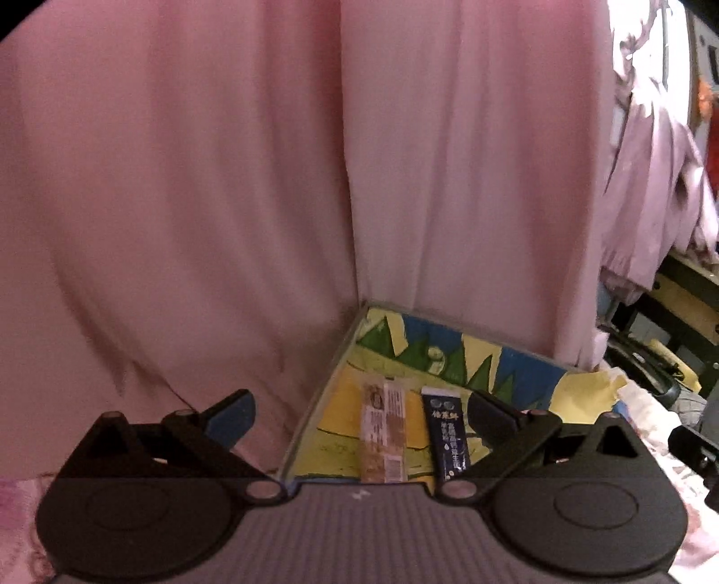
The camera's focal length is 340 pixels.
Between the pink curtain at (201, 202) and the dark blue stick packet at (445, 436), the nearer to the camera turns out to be the pink curtain.
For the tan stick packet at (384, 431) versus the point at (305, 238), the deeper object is the point at (305, 238).
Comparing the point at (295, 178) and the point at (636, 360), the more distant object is the point at (636, 360).
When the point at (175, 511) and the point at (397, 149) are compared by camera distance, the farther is the point at (397, 149).
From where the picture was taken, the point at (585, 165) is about 25.6 centimetres away.
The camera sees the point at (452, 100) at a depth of 27.7 centimetres.
